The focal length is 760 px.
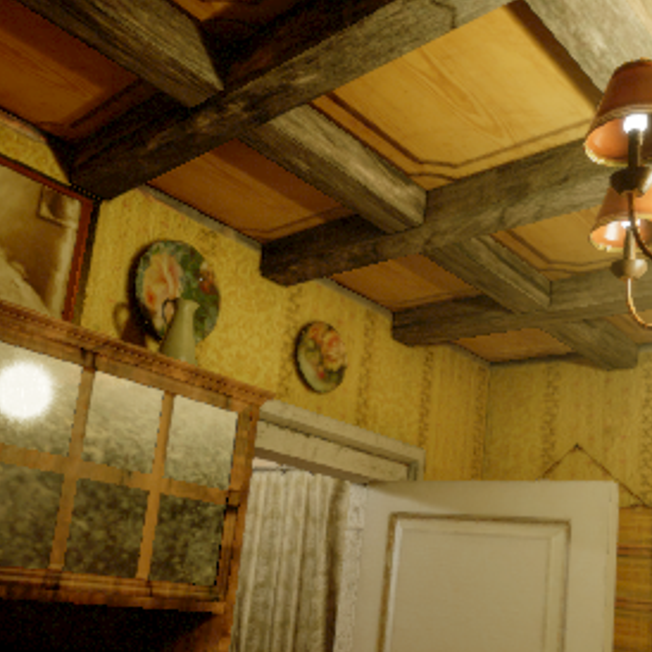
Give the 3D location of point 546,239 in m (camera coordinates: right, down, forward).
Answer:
(0.77, -0.28, 2.82)

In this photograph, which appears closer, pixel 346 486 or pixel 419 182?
pixel 419 182

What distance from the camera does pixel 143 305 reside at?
102 inches

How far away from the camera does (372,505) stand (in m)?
3.41

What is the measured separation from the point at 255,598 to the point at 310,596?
0.42m

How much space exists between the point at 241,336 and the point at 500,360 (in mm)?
1806

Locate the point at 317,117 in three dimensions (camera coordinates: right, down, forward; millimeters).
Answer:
(-32, -558, 2226)

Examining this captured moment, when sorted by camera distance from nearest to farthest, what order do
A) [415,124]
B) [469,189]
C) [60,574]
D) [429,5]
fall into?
1. [429,5]
2. [60,574]
3. [415,124]
4. [469,189]

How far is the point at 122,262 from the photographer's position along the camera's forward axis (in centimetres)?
259

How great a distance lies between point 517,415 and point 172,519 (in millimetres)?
2473

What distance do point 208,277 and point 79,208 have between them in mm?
527

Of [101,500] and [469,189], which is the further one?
[469,189]

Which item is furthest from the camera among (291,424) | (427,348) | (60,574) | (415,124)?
(427,348)

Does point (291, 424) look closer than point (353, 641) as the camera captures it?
Yes

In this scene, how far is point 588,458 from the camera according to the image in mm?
3719

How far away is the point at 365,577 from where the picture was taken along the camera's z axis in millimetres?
3301

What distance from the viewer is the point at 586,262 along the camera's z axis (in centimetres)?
298

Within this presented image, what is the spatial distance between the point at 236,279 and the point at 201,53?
1139mm

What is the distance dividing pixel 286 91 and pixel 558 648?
2089mm

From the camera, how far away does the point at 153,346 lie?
2.63 m

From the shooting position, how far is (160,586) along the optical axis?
1956 mm

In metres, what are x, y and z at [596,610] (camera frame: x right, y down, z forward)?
(0.94, 1.00, 2.61)

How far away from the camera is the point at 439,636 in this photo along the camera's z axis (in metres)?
2.97
